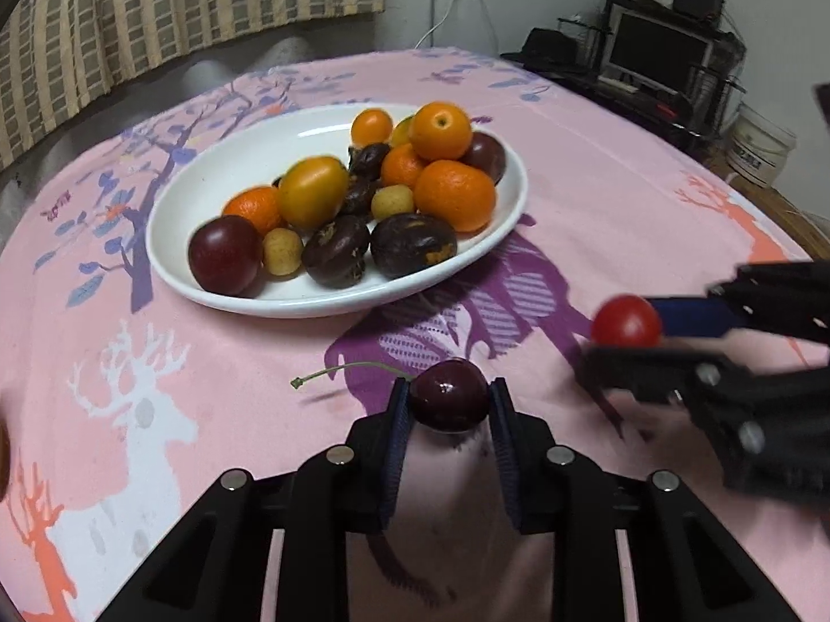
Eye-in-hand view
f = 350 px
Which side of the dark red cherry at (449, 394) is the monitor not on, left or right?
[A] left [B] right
A

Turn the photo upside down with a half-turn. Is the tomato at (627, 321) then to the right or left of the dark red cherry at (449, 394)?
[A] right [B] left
B

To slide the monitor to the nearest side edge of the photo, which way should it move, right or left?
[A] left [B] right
B

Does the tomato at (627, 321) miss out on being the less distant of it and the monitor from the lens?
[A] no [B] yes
A

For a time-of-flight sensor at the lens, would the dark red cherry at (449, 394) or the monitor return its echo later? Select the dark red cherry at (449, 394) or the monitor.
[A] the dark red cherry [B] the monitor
B

